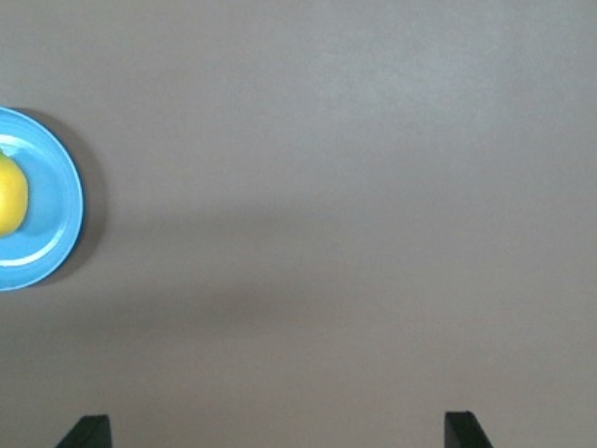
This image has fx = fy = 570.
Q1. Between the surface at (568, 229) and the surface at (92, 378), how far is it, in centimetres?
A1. approximately 56 centimetres

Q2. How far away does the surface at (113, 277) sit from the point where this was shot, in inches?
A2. approximately 25 inches

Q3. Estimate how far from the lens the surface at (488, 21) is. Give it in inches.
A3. approximately 23 inches

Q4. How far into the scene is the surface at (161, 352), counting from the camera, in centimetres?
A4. approximately 65 centimetres

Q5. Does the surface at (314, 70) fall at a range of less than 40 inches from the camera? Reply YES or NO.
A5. YES

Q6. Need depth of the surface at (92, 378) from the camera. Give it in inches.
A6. approximately 26 inches

